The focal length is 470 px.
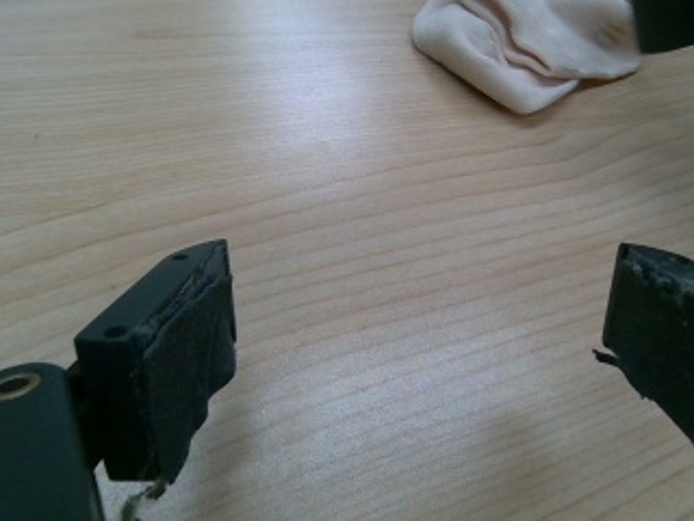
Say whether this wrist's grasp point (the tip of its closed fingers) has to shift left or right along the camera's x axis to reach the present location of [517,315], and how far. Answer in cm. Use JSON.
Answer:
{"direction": "right", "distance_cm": 3.2}

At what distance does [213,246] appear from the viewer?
0.091 m

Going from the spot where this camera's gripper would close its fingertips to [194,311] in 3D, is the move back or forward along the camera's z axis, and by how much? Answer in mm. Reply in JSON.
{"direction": "back", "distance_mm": 35}

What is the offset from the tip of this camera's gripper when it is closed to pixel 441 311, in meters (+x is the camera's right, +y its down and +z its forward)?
(0.010, 0.006, 0.015)

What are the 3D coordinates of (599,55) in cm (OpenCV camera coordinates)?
(11.2, -9.1, 20.1)

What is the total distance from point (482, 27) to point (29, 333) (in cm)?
19.0

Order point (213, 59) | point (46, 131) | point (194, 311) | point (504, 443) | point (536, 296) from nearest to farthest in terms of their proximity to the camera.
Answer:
point (194, 311)
point (504, 443)
point (536, 296)
point (46, 131)
point (213, 59)

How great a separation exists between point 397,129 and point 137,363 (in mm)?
133

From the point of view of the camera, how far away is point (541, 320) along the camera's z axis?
0.129 meters

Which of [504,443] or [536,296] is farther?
[536,296]

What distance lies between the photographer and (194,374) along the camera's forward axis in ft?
0.260

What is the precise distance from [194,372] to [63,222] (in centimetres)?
8.5

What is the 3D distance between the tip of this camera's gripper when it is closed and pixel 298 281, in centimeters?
3.4

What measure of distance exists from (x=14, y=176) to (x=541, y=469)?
0.166 metres

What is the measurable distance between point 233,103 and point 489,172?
9.5cm

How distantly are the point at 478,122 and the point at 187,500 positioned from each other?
15.4 centimetres

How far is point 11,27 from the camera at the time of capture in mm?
189

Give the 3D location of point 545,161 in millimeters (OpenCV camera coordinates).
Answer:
(73, -36, 168)

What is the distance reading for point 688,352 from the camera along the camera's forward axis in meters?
0.071

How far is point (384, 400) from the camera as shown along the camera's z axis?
11.3 cm

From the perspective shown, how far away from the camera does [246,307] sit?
125 millimetres

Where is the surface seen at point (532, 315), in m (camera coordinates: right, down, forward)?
(0.052, 0.016, 0.129)

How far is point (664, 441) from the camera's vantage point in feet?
0.363

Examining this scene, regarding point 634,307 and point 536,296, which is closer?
point 634,307

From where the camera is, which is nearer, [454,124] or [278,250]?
[278,250]

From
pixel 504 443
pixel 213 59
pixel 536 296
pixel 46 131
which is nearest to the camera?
pixel 504 443

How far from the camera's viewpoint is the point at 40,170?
14.8 cm
